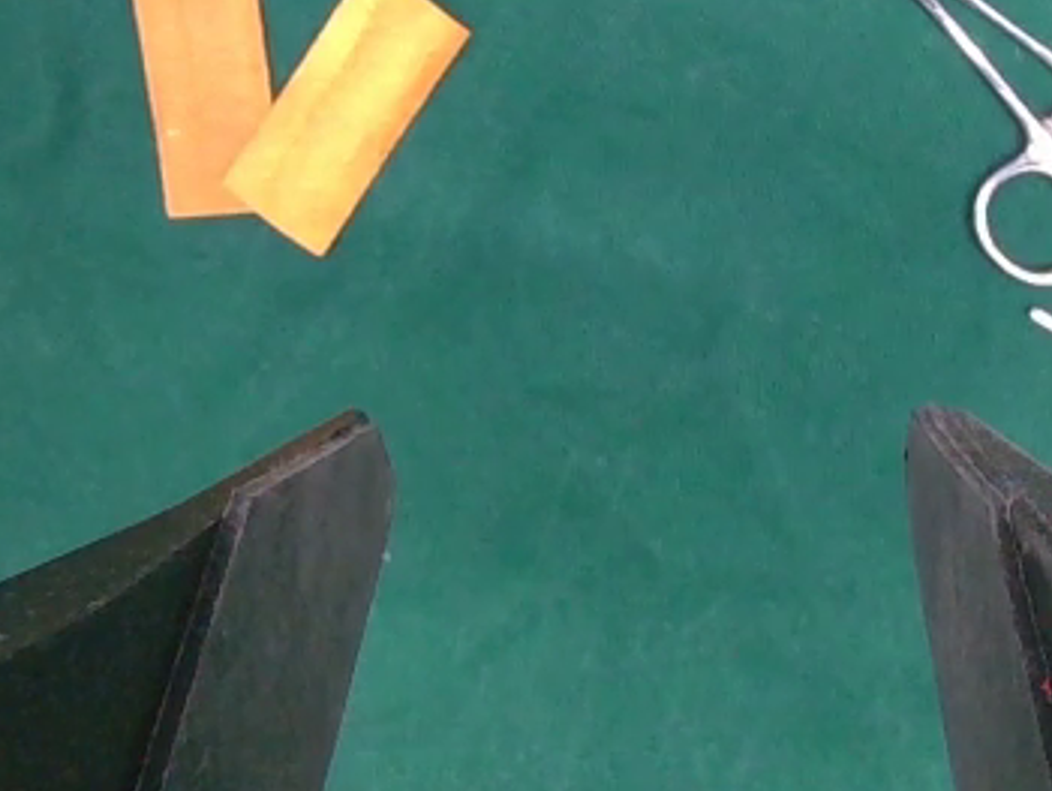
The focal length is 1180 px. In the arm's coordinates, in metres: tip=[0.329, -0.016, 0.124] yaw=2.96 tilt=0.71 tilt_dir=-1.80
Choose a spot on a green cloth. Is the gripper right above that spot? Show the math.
Green cloth: pixel (647, 296)
Going straight down, the gripper lands at: (645, 297)
Offset right in the image: about 0.001 m
Offset up in the image: about 0.000 m
Image right, in the arm's axes = (cos(yaw), sin(yaw)) = (cos(2.96), sin(2.96)) = (-0.984, 0.181)
Image up, in the arm's axes = (-sin(yaw), cos(yaw)) = (-0.181, -0.984)
Move = offset right * image right + offset up * image up = 0.001 * (-0.984, 0.181) + 0.000 * (-0.181, -0.984) = (-0.001, 0.000) m
Target = tip + move = (0.329, -0.016) + (-0.001, 0.000) = (0.328, -0.016) m
Length of the move = sqrt((-0.001)^2 + 0.000^2) = 0.001 m
Lined up (within 0.02 m)? 0.001 < 0.02, so yes
